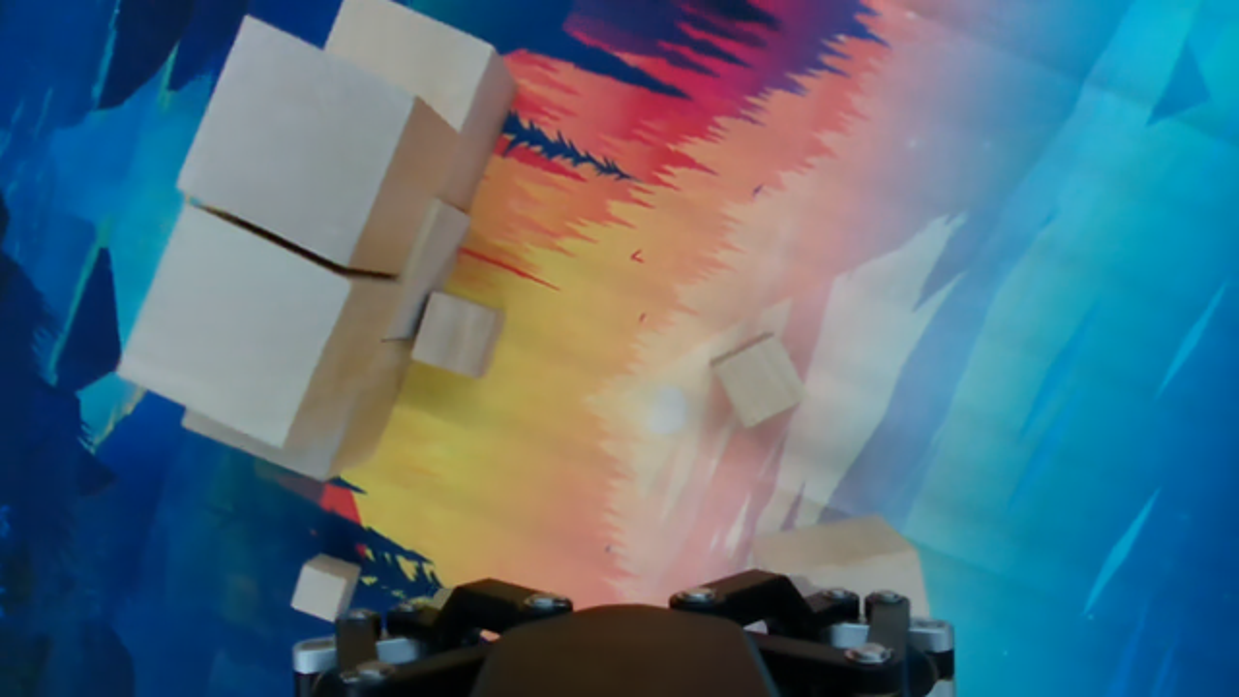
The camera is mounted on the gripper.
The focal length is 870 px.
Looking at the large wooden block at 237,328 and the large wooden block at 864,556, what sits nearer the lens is the large wooden block at 237,328.
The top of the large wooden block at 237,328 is 4.8 inches above the table.
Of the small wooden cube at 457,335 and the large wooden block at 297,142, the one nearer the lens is the large wooden block.
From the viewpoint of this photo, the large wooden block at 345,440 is 13.7 inches away.
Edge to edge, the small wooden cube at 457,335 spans 1.3 inches.
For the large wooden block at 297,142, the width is 3.0 inches.
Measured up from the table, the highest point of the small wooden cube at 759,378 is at 1.2 inches.
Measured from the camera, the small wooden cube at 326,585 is 15.2 inches away.
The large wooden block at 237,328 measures 3.0 inches across.
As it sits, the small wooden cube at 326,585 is 0.8 inches tall.
